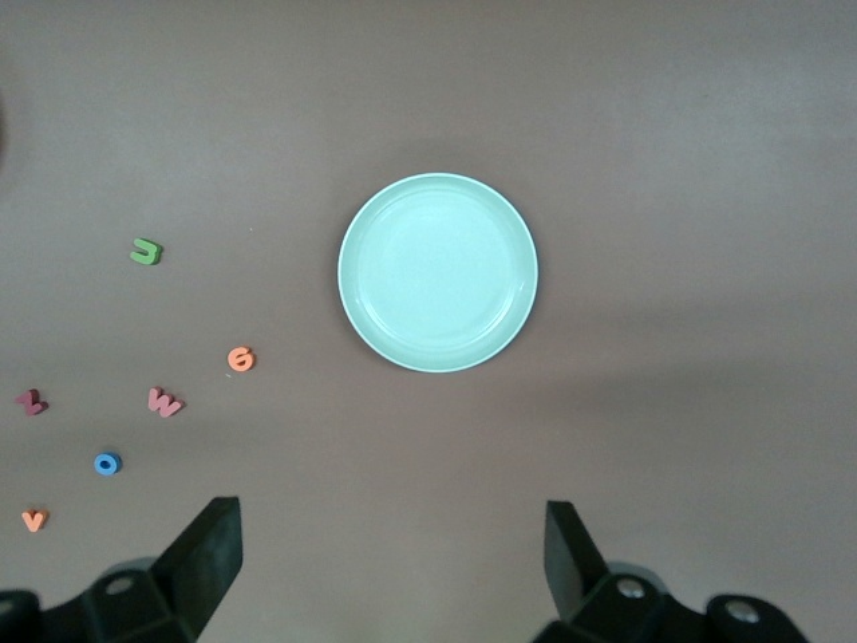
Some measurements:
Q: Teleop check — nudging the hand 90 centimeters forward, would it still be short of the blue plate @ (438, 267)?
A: No
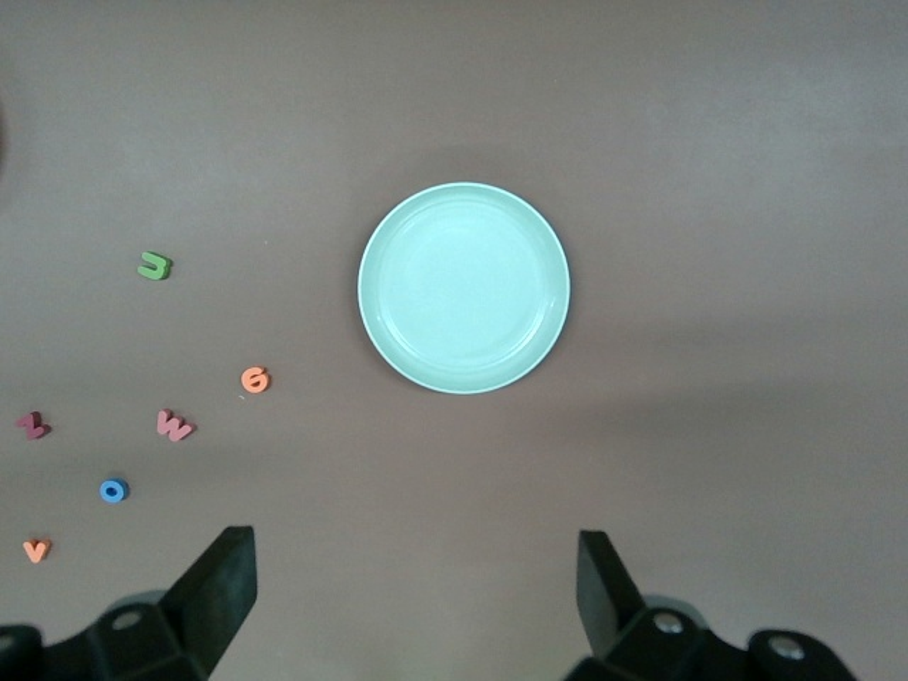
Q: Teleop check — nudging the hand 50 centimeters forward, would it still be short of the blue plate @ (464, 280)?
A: No
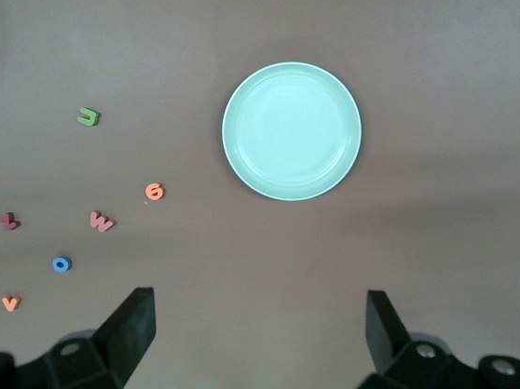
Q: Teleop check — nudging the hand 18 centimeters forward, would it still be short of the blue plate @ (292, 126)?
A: Yes
